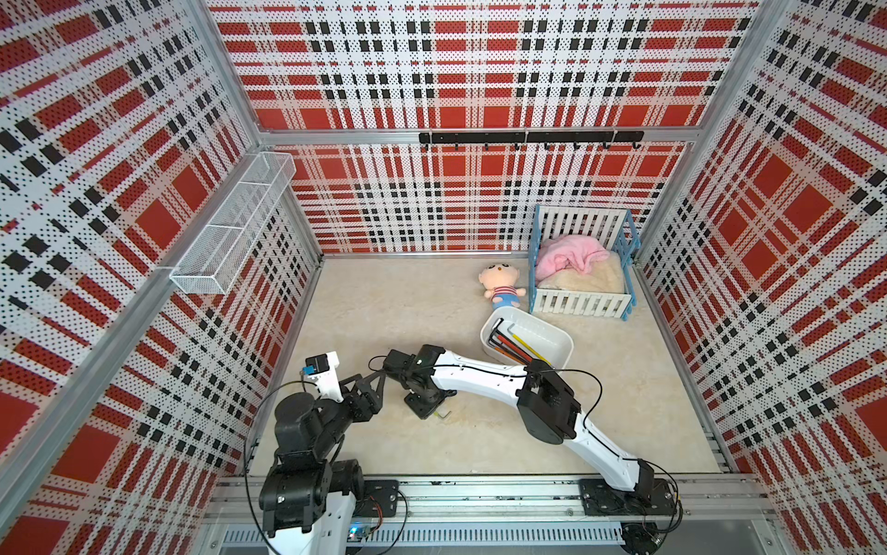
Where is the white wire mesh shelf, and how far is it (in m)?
(210, 265), 0.695 m
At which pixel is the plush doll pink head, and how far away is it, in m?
(500, 280), 1.061 m
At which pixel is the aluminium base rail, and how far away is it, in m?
(398, 516), 0.738 m
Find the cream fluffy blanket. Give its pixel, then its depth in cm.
(607, 276), 105.9 cm
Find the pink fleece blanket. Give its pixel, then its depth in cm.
(557, 251), 100.8 cm
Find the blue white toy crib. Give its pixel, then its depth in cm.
(581, 259), 101.5 cm
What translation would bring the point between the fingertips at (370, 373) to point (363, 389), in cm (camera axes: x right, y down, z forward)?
1.1, 0.5, -9.0
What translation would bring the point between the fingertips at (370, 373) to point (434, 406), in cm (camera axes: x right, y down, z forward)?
12.5, 10.0, 8.9
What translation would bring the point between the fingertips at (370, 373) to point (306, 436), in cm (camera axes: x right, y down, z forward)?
-4.1, 4.3, -19.8
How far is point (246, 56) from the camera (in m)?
0.784
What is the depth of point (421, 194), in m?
1.101
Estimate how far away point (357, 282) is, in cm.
115.9
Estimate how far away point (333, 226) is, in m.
1.201
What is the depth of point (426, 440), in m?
0.833
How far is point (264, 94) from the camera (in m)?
0.845
